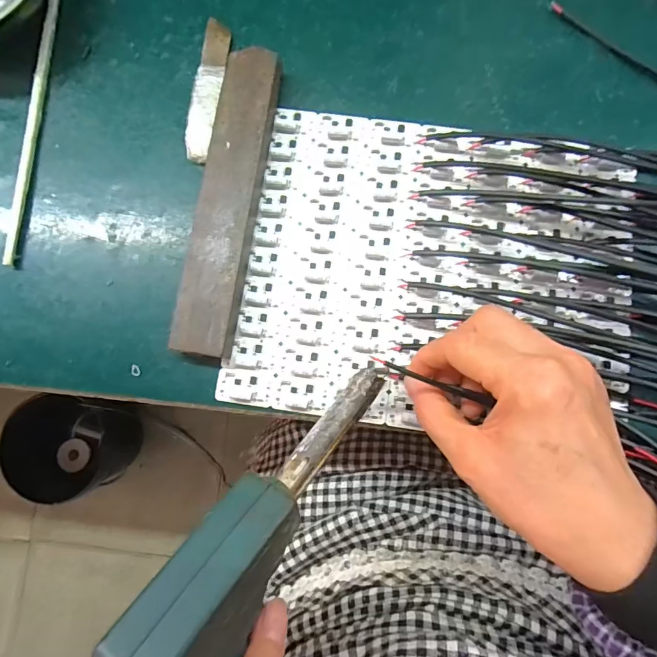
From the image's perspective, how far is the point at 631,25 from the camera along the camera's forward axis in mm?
304

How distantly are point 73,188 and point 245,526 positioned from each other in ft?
0.837

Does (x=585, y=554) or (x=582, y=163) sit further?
(x=582, y=163)

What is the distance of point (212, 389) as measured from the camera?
0.269 metres

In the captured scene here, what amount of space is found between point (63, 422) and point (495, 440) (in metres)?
0.903

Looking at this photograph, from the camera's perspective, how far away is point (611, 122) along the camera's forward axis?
0.290 m

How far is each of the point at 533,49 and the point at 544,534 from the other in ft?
1.005

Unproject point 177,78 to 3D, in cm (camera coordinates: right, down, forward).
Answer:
(-10.4, -17.1, 29.8)

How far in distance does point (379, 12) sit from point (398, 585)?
1.260 feet

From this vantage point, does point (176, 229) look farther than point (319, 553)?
No

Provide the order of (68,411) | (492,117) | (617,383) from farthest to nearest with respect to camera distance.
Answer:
(68,411) → (492,117) → (617,383)

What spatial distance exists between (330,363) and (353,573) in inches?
5.84

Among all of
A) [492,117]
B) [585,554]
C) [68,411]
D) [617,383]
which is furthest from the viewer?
[68,411]

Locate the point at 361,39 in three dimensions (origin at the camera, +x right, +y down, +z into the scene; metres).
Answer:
(0.023, -0.200, 0.303)

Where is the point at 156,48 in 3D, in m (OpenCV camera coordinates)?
(-0.121, -0.198, 0.307)

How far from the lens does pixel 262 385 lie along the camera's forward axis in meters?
0.269

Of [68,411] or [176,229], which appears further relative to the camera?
[68,411]

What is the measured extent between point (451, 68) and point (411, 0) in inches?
2.25

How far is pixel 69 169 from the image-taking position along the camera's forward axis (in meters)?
0.296

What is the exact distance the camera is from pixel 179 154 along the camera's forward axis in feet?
0.955

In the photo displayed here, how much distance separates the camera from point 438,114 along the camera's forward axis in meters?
0.295

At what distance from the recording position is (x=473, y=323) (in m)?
0.232

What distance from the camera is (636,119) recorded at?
0.955 feet
